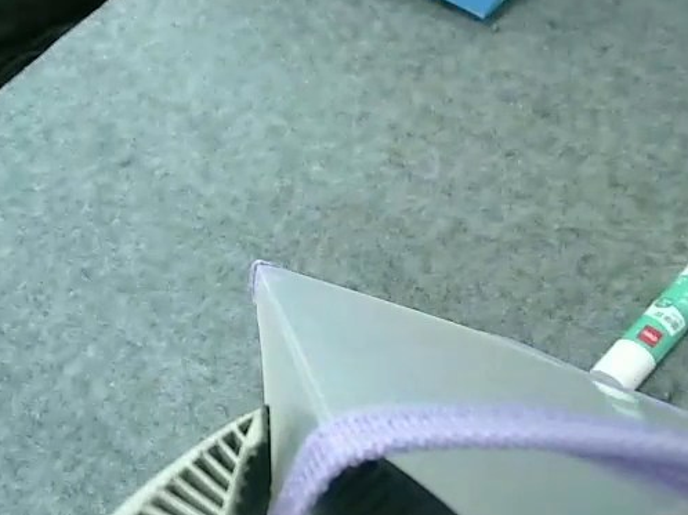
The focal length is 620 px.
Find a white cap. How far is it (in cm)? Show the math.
Position in the image: (626, 361)
Edges: (614, 379), (642, 346)
Apparent size = sqrt((642 - 614)^2 + (379 - 346)^2) = 43 px
Physical size: about 2.0 cm
Distance = focal length * physical size / apparent size = 620 * 2.0 / 43 = 28.8 cm
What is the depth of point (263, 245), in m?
0.354
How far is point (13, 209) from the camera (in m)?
0.385
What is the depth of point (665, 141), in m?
0.352
